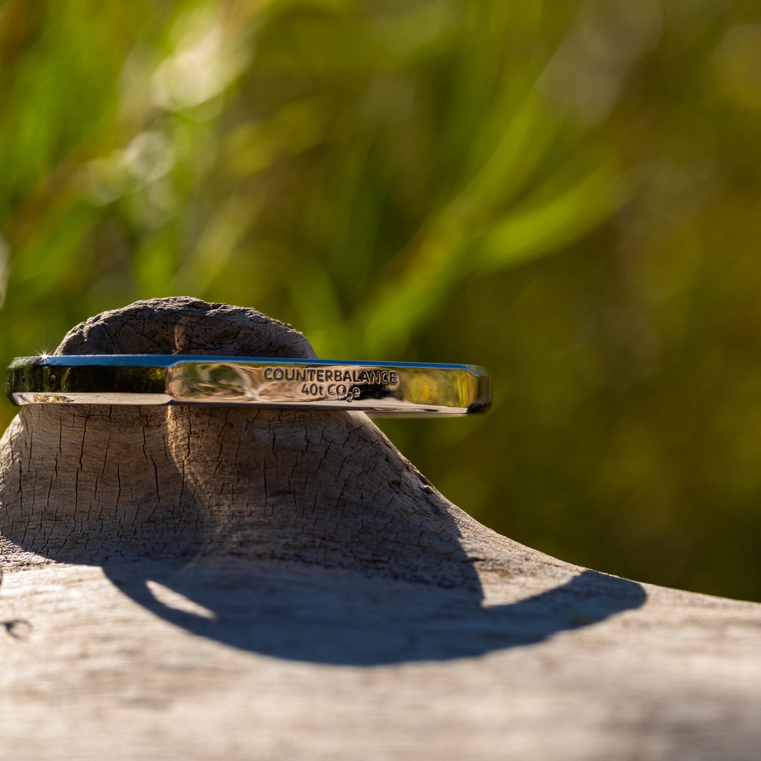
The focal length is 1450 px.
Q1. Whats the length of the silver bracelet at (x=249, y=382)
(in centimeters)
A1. 6.7 centimeters

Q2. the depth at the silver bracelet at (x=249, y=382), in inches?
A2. 7.8 inches

